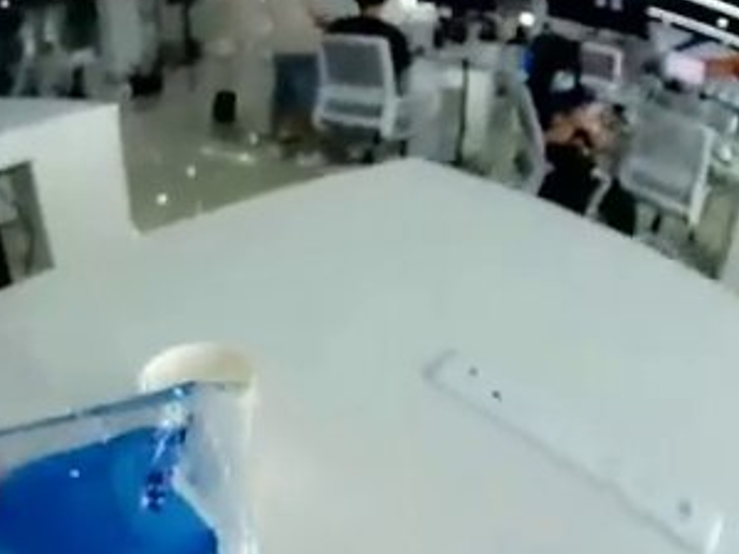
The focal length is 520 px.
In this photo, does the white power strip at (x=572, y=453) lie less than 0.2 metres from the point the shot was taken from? no
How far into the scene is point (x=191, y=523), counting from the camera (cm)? 11.4 centimetres or so.
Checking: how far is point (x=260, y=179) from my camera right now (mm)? Looks like 3387 millimetres.
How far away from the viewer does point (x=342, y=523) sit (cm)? 31.0 centimetres or so.
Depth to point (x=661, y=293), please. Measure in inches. Roughly 27.5 inches from the viewpoint.
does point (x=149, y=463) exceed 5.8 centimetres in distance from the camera yes
